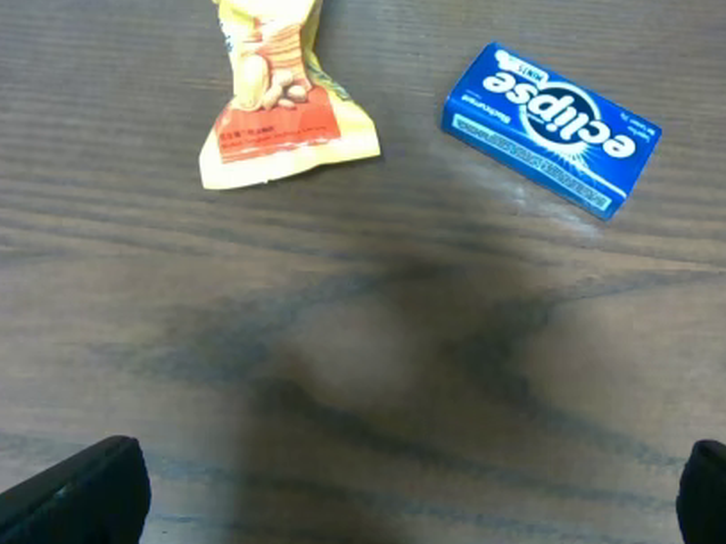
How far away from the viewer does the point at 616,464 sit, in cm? Its depth is about 18.6 centimeters.
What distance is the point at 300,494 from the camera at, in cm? I'd estimate 18.7 centimeters.
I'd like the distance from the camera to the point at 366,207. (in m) It's about 0.225 meters away.
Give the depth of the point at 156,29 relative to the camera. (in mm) Estimated at 261 millimeters.
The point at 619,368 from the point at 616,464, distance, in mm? Roughly 33 millimeters.
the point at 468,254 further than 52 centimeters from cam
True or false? False.
